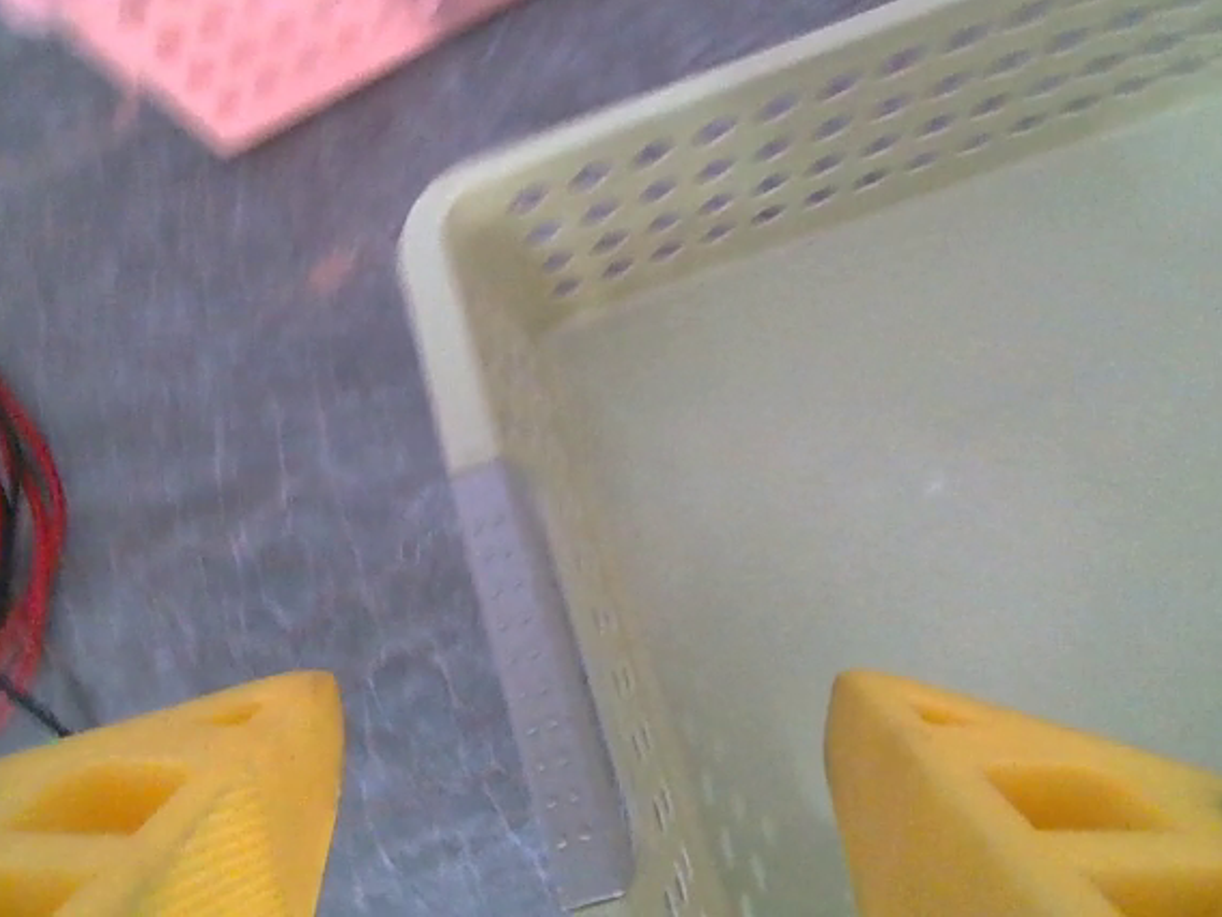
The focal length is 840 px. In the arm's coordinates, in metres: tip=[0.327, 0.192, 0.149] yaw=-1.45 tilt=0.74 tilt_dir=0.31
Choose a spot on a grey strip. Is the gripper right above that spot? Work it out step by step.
Grey strip: pixel (566, 765)
Spot straight below the gripper: (673, 662)
Offset right in the image ≈ -0.013 m
Offset up in the image ≈ -0.014 m
Image right, in the arm's axes = (cos(yaw), sin(yaw)) = (cos(-1.45), sin(-1.45)) = (0.121, -0.993)
Image up, in the arm's axes = (-sin(yaw), cos(yaw)) = (0.993, 0.121)
Move = offset right * image right + offset up * image up = -0.013 * (0.121, -0.993) + (-0.014) * (0.993, 0.121) = (-0.015, 0.011) m
Goal = tip + move = (0.327, 0.192) + (-0.015, 0.011) = (0.312, 0.203) m
Distance to move = sqrt((-0.015)^2 + 0.011^2) = 0.019 m
Lined up (within 0.02 m)? 0.019 < 0.02, so yes
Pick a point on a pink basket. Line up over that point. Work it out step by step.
Pink basket: pixel (246, 3)
Spot straight below the gripper: (673, 662)
Offset right in the image ≈ -0.112 m
Offset up in the image ≈ 0.181 m
Image right, in the arm's axes = (cos(yaw), sin(yaw)) = (cos(-1.45), sin(-1.45)) = (0.121, -0.993)
Image up, in the arm's axes = (-sin(yaw), cos(yaw)) = (0.993, 0.121)
Move = offset right * image right + offset up * image up = -0.112 * (0.121, -0.993) + 0.181 * (0.993, 0.121) = (0.166, 0.133) m
Goal = tip + move = (0.327, 0.192) + (0.166, 0.133) = (0.493, 0.325) m
Distance to move = sqrt(0.166^2 + 0.133^2) = 0.213 m
Lined up to begin with (within 0.02 m)? 0.213 >= 0.02, so no
